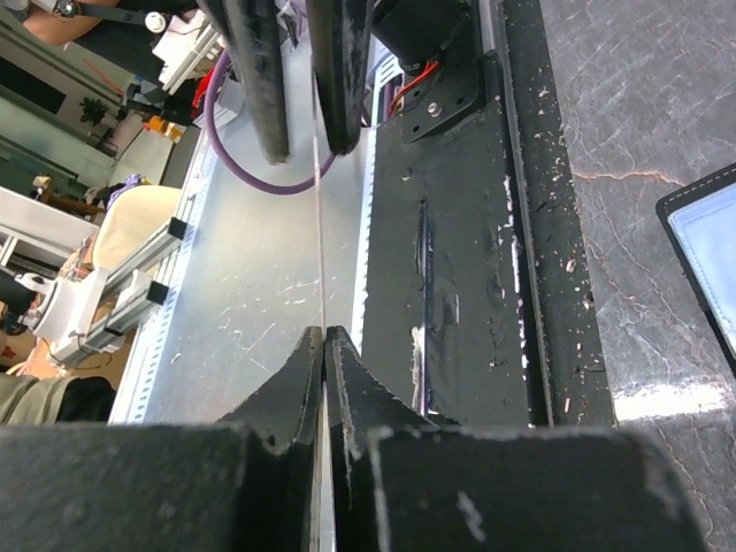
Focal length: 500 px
Depth reading at the spot at (706, 232)? Tell me briefly. The spot at (706, 232) lies at roughly 20.9cm from the camera.
Camera-to-spot at (202, 47) range? Answer in a sentence. As far as I can tell, the spot at (202, 47) is 117.8cm from the camera.
The spot at (381, 389) or the spot at (681, 96): which one is farther away from the camera? Answer in a sentence. Between the spot at (381, 389) and the spot at (681, 96), the greater distance from the camera belongs to the spot at (681, 96).
Guess how far the spot at (447, 403) is from the lens. Answer in a sentence. The range from the camera to the spot at (447, 403) is 27.2cm.
